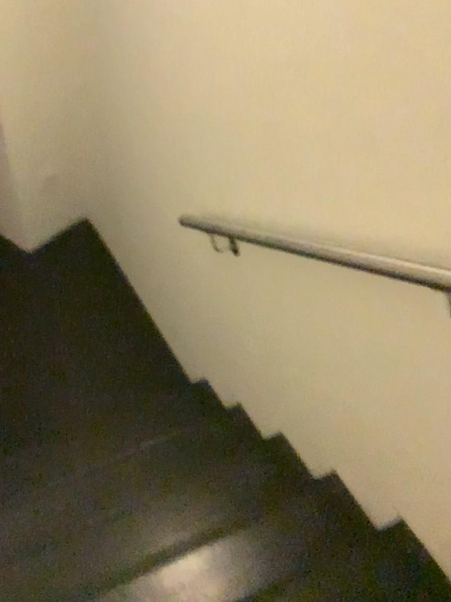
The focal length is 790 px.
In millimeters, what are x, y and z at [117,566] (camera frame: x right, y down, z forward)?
(-298, 730, 2217)

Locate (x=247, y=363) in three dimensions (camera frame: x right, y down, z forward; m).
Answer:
(0.07, 0.21, 2.72)

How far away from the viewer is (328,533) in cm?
219

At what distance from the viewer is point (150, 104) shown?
2727 mm

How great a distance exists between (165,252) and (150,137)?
19.3 inches

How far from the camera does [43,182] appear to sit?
3.70 meters

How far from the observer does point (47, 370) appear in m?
3.43

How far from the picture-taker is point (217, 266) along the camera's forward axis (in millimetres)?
2660

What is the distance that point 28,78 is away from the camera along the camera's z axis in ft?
10.9

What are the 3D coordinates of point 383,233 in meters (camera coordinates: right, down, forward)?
(0.33, -0.14, 1.70)

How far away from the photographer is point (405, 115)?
1.48m

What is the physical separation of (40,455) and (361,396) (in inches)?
57.1

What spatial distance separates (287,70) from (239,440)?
141 centimetres

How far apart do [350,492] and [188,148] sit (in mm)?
1164

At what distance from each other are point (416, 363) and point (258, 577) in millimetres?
744

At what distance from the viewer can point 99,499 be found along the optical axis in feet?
8.55

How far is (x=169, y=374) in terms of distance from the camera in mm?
3400
